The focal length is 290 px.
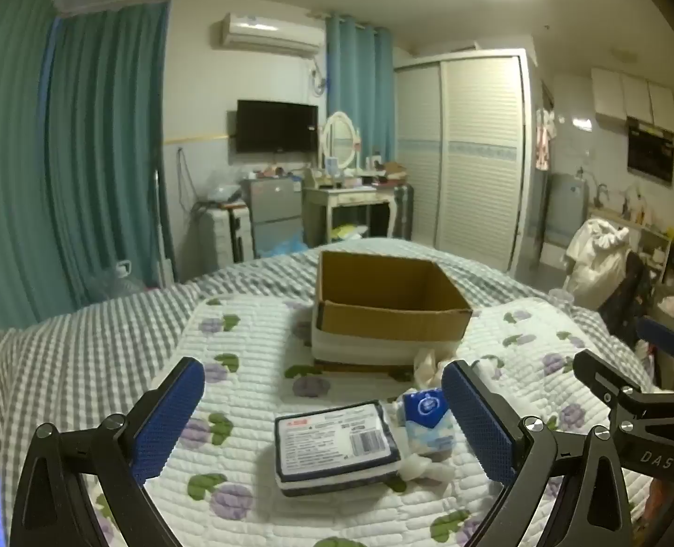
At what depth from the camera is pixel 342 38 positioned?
82.18 inches

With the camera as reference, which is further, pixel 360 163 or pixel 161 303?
pixel 360 163

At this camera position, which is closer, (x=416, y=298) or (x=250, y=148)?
(x=416, y=298)

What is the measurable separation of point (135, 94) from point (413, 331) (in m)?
2.251

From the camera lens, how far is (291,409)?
12.87 inches

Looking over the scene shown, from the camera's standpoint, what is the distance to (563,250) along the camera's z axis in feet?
8.314

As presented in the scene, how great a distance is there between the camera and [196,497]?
20.1 centimetres

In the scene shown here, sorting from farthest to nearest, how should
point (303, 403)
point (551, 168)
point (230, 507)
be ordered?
point (551, 168) → point (303, 403) → point (230, 507)

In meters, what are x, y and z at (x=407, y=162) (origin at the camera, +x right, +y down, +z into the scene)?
(0.750, -1.155, 2.796)

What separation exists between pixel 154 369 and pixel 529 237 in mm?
2810

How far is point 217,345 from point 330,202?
1.858 meters

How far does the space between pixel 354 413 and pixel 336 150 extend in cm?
251.3

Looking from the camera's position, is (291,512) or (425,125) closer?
(291,512)

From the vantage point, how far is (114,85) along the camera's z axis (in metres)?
1.213

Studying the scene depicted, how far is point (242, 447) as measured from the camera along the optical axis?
0.270 metres

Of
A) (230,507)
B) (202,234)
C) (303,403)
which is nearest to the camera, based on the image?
(230,507)

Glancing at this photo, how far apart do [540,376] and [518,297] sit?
11.94 inches

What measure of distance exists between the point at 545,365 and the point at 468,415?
0.387 meters

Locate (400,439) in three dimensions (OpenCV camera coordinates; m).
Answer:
(0.072, 0.179, 0.271)

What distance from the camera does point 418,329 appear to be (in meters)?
0.359

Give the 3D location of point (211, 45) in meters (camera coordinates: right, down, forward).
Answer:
(-0.926, -1.775, 1.536)

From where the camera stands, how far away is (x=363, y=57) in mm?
2266

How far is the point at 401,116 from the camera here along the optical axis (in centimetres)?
268.1
